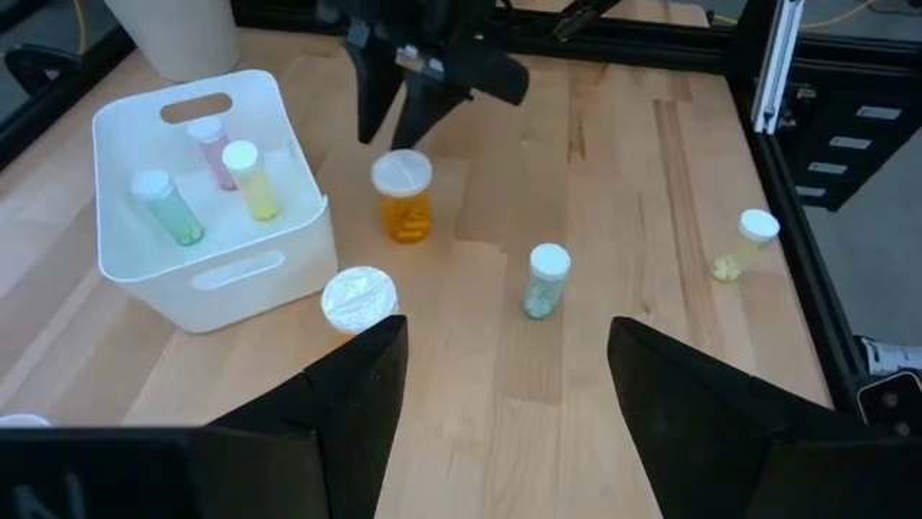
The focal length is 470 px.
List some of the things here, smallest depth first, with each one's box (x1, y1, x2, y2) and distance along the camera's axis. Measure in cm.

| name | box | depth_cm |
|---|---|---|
| white plastic bin | [94, 71, 337, 333] | 30.1 |
| small green bottle | [523, 244, 570, 320] | 31.0 |
| clear yellow vial | [710, 209, 779, 283] | 33.3 |
| small green bottle | [131, 170, 205, 247] | 33.5 |
| clear yellow vial | [222, 140, 279, 221] | 35.1 |
| pink bottle | [187, 115, 236, 190] | 37.6 |
| white bucket | [105, 0, 239, 82] | 49.1 |

